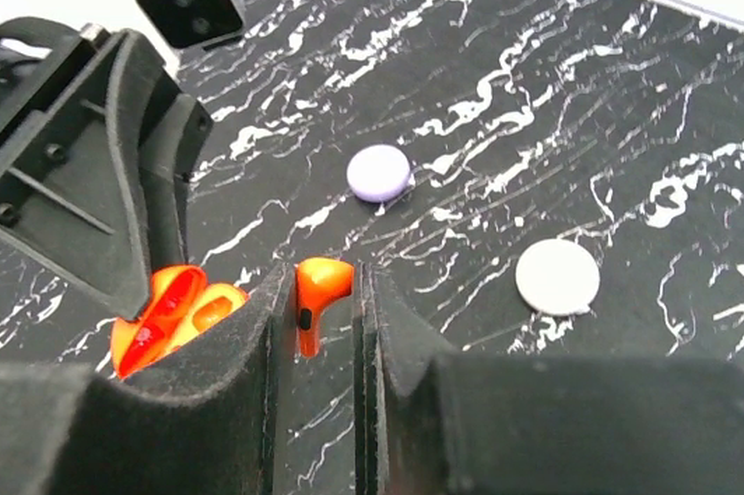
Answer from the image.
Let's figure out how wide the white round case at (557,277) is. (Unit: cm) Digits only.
5.0
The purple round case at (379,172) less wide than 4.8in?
yes
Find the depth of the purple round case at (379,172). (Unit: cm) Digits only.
42.2
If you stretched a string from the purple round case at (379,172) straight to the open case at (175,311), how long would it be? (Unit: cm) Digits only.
24.6
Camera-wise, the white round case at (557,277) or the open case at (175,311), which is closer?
open case
